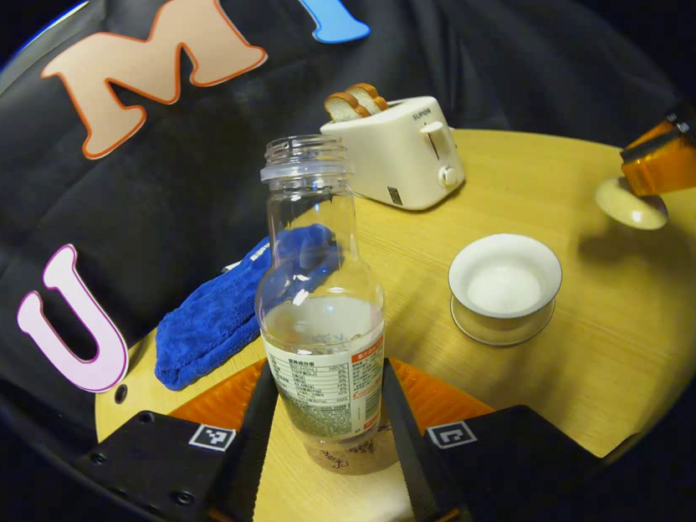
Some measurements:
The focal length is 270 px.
Query: Which is at a greater distance from the camera, pixel (x=365, y=335) or pixel (x=324, y=53)?
Result: pixel (x=324, y=53)
Query: Can you tell how far pixel (x=457, y=271) is from the camera? Answer in centimetres.
Result: 18.8
Query: Guess how far pixel (x=393, y=178) is from the lens. Answer in centimetres.
Result: 32.2
